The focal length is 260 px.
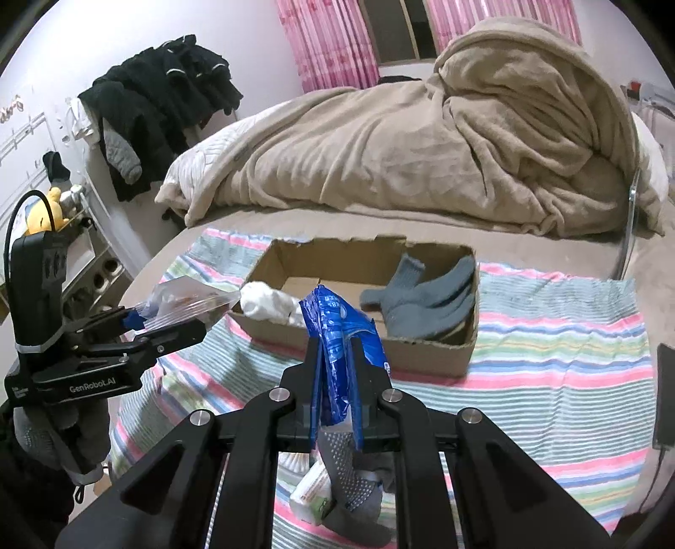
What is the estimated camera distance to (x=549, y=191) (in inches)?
12.30

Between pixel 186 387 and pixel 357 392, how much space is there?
0.28m

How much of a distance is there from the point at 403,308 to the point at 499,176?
297 mm

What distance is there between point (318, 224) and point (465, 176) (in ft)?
0.99

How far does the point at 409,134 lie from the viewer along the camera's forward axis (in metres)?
0.41

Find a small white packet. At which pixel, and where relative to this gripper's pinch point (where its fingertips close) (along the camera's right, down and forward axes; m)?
(312, 493), offset (-0.016, 0.114, 0.005)

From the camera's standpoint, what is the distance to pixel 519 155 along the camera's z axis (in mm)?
310

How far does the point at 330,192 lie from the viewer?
0.52 m

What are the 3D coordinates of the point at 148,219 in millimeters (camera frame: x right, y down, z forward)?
(-1288, -395, 1440)

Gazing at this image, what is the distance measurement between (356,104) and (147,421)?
2.479ft

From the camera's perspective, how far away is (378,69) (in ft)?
6.71

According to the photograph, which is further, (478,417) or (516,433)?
(516,433)

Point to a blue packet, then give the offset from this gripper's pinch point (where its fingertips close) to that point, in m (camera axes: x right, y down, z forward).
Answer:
[337,333], offset (0.001, -0.009, -0.005)

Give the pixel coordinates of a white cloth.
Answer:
(269, 299)

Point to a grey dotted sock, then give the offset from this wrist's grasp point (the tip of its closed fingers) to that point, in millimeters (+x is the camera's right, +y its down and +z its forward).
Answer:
[350,473], offset (12, 110, 25)

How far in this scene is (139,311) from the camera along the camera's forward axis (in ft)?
0.58

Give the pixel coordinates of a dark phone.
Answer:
(664, 392)

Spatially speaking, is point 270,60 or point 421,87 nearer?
point 421,87

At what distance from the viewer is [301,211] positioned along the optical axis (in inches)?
23.07

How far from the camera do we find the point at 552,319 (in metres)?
0.23

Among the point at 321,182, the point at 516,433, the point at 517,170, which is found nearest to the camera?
the point at 516,433

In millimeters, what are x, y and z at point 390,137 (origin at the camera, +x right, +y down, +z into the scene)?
(106, -256, 424)

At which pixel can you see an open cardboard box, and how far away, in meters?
(422, 359), 0.202 meters
